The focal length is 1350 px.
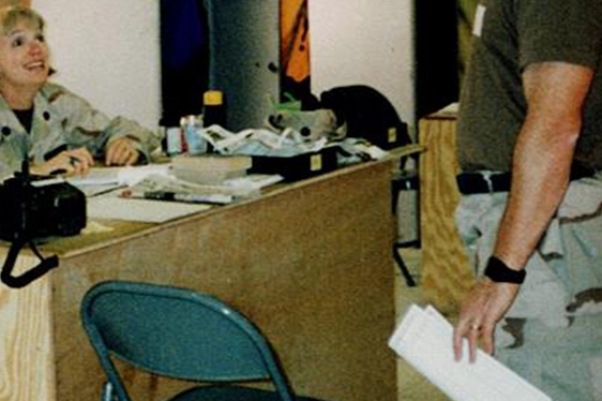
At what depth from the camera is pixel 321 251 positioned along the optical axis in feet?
13.4

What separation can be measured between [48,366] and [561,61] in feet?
4.53

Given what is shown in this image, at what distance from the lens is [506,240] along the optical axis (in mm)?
2508

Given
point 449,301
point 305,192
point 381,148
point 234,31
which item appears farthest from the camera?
point 234,31

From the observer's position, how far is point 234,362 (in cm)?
271

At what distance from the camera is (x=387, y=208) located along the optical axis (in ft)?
14.5

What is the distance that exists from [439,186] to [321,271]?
5.66 ft

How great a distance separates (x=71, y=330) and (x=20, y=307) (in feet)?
0.42

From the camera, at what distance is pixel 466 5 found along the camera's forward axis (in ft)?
27.2

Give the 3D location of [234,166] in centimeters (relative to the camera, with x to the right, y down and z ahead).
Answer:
(-19, -10, 381)

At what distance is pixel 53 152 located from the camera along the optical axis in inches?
181

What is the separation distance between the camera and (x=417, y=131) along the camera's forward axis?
7255mm

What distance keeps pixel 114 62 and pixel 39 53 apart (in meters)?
1.66

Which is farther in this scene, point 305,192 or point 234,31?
point 234,31

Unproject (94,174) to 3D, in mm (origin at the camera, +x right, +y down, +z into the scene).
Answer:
(-632, -80, 4121)

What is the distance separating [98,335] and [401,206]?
4.62 m

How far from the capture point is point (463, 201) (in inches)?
108

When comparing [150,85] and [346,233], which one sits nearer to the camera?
[346,233]

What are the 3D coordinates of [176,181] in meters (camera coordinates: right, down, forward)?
(-0.35, -0.05, 3.75)

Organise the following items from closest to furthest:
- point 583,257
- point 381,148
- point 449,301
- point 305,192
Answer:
point 583,257, point 305,192, point 381,148, point 449,301

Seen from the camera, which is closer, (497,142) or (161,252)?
(497,142)

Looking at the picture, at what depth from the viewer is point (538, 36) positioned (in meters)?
2.45

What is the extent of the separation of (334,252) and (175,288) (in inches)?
60.4
